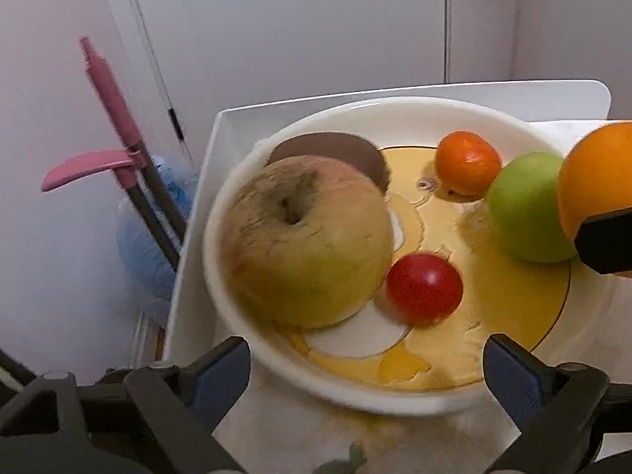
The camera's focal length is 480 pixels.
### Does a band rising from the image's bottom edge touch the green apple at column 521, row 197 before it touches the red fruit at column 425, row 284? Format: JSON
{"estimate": "no"}

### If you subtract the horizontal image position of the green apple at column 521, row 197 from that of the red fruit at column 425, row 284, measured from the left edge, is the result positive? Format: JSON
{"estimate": "no"}

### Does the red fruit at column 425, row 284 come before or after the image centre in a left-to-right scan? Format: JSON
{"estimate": "after"}

